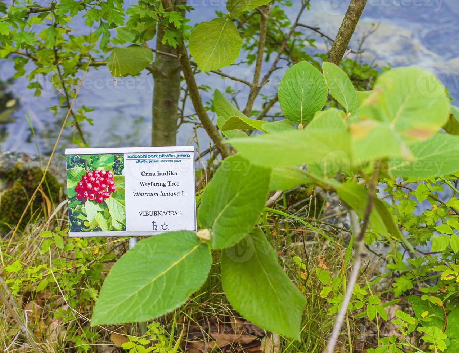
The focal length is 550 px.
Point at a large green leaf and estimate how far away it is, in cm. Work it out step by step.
Pixel: (297, 147)
Edges: (236, 148), (349, 146)
Size in the image = √((349 - 236)² + (148 - 146)²) = 113 px
Real size ≈ 8.6 cm
Distance from the camera = focal length · real size / size in the image = 550 · 8.6 / 113 = 41.9 cm
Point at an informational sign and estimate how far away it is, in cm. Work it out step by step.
Pixel: (130, 191)
Edges: (68, 193), (193, 187)
Size in the image = √((193 - 68)² + (193 - 187)²) = 125 px
Real size ≈ 16.1 cm
Distance from the camera = focal length · real size / size in the image = 550 · 16.1 / 125 = 70.8 cm
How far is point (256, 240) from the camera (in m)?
0.527
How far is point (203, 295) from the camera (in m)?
0.862
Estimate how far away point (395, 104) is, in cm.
42.6
